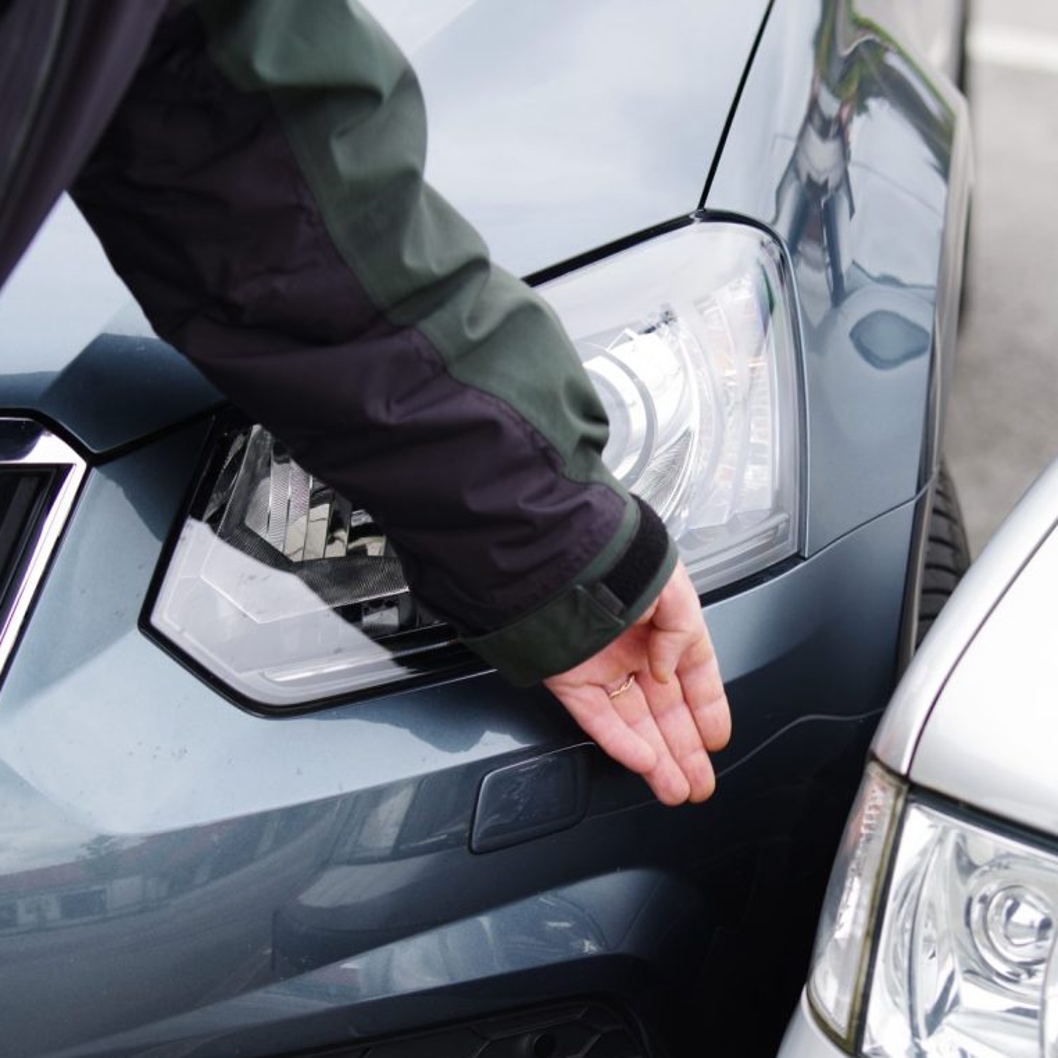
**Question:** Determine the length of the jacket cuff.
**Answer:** 0.13 meters

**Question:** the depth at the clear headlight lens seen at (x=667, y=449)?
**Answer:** 1.62 meters

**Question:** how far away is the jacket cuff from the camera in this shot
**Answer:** 1.51 meters

